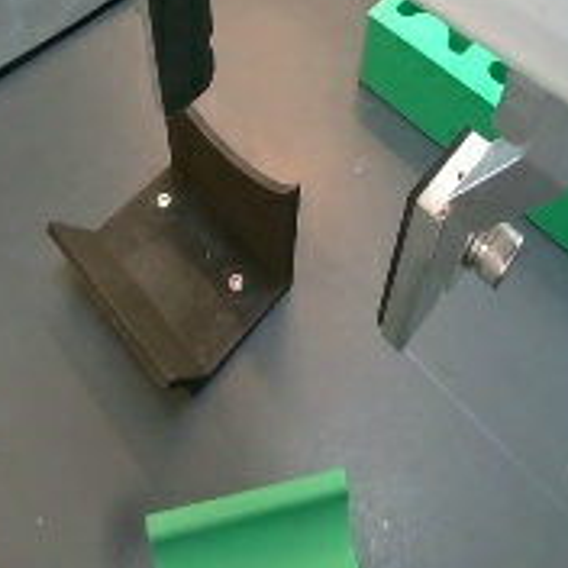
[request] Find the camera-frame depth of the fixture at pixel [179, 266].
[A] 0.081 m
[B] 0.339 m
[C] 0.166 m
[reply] [B]
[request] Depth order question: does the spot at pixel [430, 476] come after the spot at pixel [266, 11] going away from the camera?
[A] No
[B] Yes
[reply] [A]
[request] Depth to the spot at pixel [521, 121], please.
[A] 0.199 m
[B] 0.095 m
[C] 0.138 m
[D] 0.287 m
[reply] [B]
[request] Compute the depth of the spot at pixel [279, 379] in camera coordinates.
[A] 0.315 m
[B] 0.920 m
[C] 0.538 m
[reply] [A]
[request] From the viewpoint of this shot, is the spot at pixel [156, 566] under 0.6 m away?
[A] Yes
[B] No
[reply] [A]
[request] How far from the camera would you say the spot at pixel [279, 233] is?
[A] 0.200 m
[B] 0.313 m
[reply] [B]
